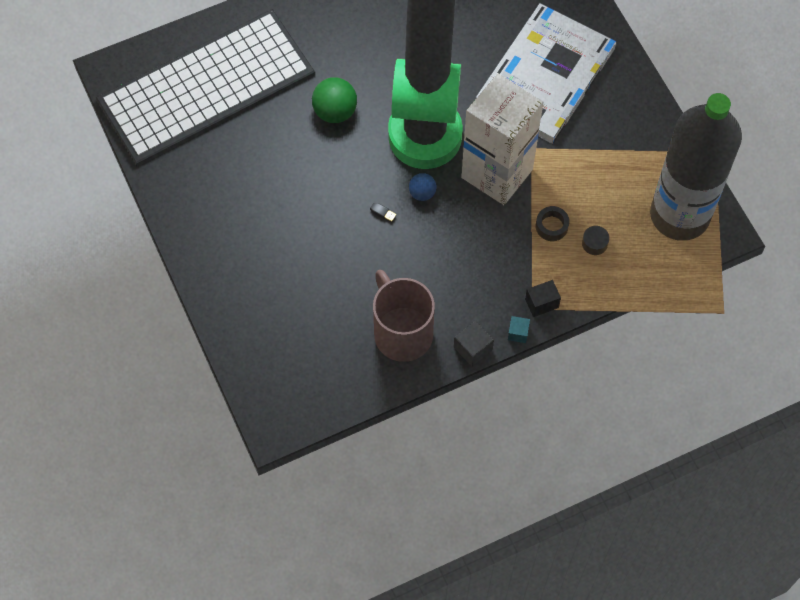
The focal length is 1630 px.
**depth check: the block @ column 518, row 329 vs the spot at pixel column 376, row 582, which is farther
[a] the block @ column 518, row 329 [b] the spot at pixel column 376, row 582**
[b] the spot at pixel column 376, row 582

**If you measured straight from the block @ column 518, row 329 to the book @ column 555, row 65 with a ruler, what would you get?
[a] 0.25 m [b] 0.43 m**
[b] 0.43 m

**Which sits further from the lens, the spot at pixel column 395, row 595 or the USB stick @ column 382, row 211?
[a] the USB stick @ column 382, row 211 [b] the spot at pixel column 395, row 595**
[a] the USB stick @ column 382, row 211

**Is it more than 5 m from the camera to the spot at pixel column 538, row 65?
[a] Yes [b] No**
[b] No

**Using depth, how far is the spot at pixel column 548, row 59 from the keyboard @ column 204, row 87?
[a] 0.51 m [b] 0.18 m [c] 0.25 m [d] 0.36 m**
[a] 0.51 m

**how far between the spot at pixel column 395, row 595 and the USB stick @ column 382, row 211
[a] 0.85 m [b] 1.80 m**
[a] 0.85 m

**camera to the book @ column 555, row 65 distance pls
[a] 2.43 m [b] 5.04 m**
[a] 2.43 m

